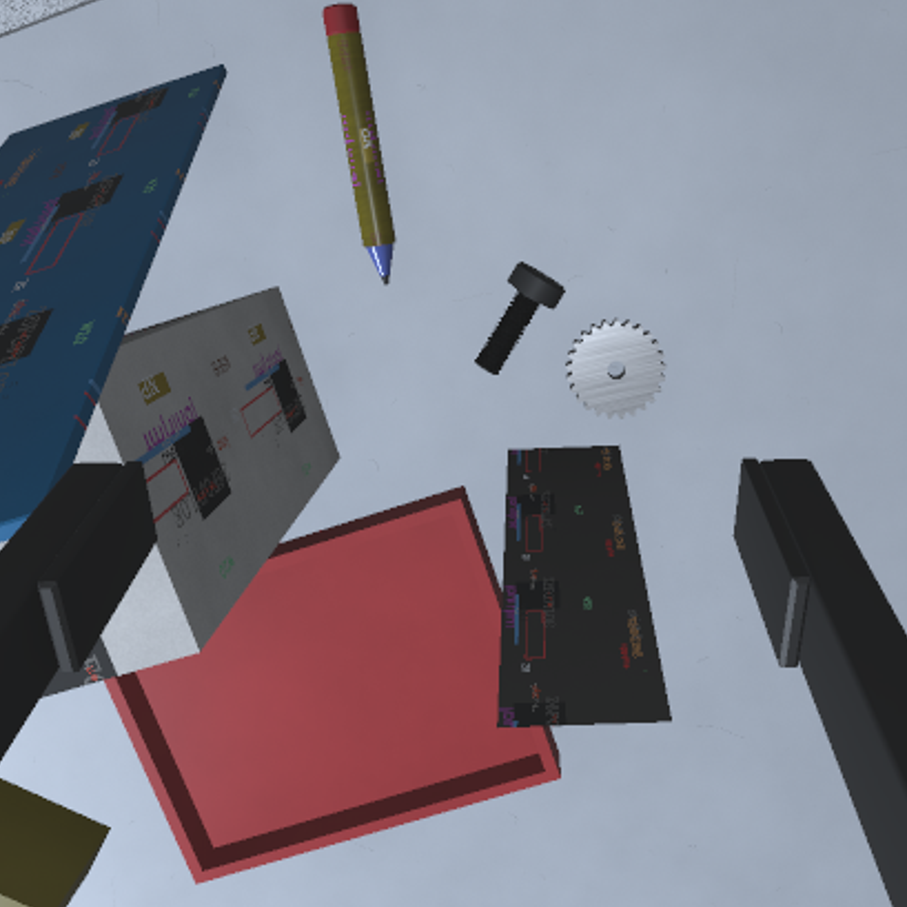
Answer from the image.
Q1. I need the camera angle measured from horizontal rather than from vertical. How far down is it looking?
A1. approximately 73°

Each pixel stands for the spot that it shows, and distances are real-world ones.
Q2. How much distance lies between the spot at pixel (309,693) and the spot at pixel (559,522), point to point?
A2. approximately 0.162 meters

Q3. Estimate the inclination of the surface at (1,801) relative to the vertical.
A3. approximately 0°

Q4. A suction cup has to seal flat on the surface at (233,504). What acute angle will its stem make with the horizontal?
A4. approximately 0°

